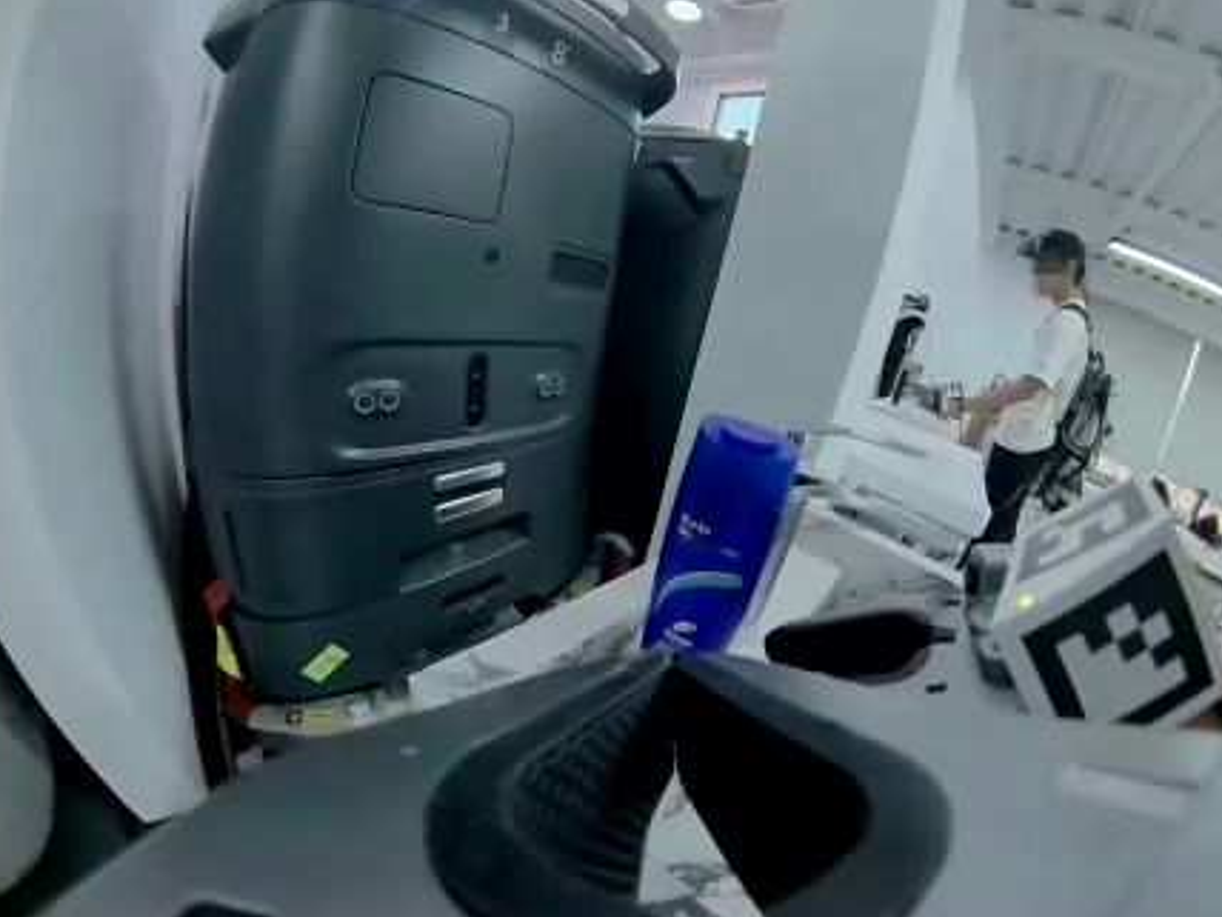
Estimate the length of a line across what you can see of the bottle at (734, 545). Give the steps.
Real span ≈ 5.3 cm
Edges: (670, 527), (771, 556)
Span in pixels = sqrt((771 - 670)^2 + (556 - 527)^2) = 105 px
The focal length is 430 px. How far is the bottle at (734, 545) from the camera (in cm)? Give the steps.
Depth = focal length * real span / span in pixels = 430 * 5.3 / 105 = 21.7 cm
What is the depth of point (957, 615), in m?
0.169
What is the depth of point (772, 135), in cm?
55.9
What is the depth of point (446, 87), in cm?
31.6
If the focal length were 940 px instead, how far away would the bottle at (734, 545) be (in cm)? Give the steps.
Depth = focal length * real span / span in pixels = 940 * 5.3 / 105 = 47.4 cm
